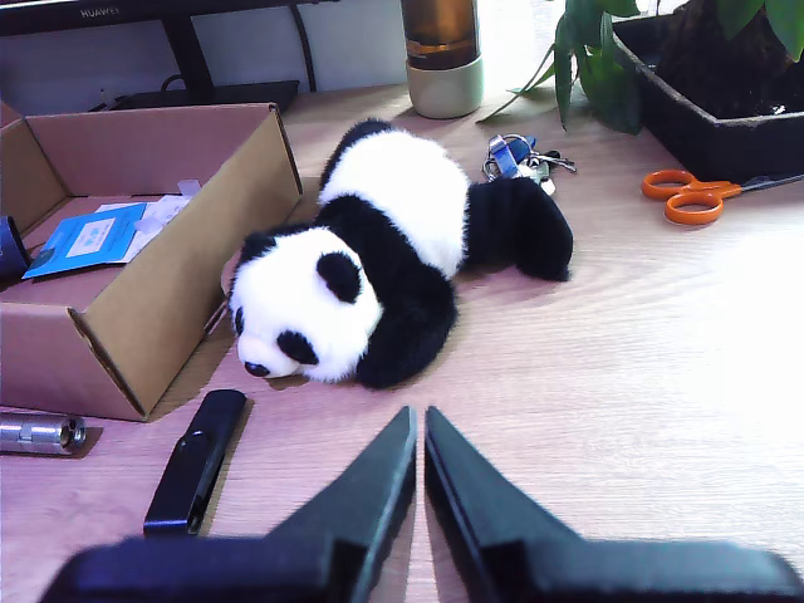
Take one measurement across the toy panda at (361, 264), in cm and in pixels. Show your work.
Physical span ≈ 16.5 cm
Endpoints: (238, 343), (497, 179)
Span in the image = √((497 - 238)² + (343 - 179)²) = 307 px
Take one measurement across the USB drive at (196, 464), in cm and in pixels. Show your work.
Physical span ≈ 2.2 cm
Endpoints: (171, 454), (219, 474)
Span in the image = √((219 - 171)² + (474 - 454)²) = 52 px
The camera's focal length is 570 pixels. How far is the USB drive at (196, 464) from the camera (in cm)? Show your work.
Depth = focal length · physical span / span in the image = 570 · 2.2 / 52 = 24.1 cm
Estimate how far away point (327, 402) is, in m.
0.251
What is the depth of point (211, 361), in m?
0.282
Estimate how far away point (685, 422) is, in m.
0.235
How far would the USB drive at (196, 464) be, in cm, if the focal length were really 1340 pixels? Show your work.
Depth = focal length · physical span / span in the image = 1340 · 2.2 / 52 = 56.7 cm
